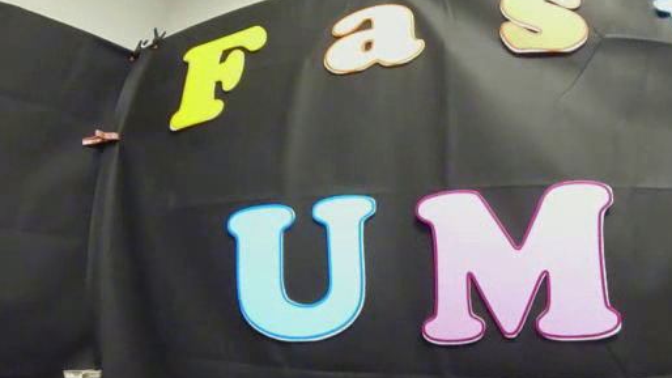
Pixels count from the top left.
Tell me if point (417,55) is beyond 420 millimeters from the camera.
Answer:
Yes.
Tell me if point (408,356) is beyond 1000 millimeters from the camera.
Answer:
No.
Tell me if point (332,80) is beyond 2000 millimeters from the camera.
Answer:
No.
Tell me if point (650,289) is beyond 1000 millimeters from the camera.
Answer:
No.
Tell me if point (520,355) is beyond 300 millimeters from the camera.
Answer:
Yes.
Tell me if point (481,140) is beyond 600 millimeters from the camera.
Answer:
Yes.
